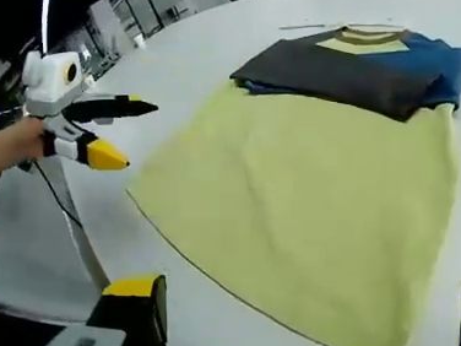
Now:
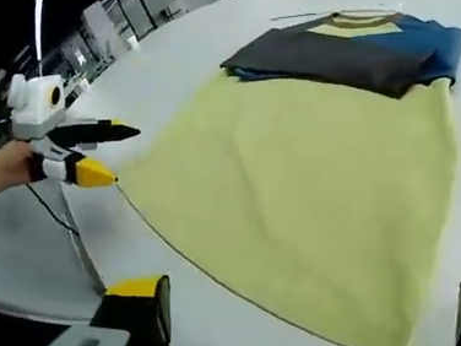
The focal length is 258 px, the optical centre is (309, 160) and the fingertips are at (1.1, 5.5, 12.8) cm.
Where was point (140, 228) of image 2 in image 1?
[149, 234]
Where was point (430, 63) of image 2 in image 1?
[436, 86]
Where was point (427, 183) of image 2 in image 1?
[427, 206]
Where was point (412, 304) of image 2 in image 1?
[408, 317]
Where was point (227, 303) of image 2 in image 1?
[233, 310]
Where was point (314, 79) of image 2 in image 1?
[322, 96]
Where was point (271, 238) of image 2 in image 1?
[277, 250]
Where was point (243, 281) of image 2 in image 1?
[249, 289]
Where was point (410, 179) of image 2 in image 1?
[411, 201]
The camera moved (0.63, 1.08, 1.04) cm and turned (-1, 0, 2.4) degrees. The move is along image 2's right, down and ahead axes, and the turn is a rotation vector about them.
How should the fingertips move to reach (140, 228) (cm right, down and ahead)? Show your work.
In image 1: (149, 234)
Lens distortion: too large to triangulate
Depth ≈ 21.0 cm
Right of the camera ≈ -16.8 cm
Down from the camera ≈ 6.7 cm
Offset = (right, down, depth) - fingertips = (-16.8, 6.7, 21.0) - (1.1, 5.5, 12.8) = (-17.9, 1.2, 8.2) cm
Between the fingers? no
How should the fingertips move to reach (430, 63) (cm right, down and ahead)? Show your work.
In image 1: (436, 86)
Lens distortion: too large to triangulate
Depth ≈ 24.4 cm
Right of the camera ≈ 13.1 cm
Down from the camera ≈ -10.6 cm
Offset = (right, down, depth) - fingertips = (13.1, -10.6, 24.4) - (1.1, 5.5, 12.8) = (12.0, -16.1, 11.6) cm
Between the fingers? no
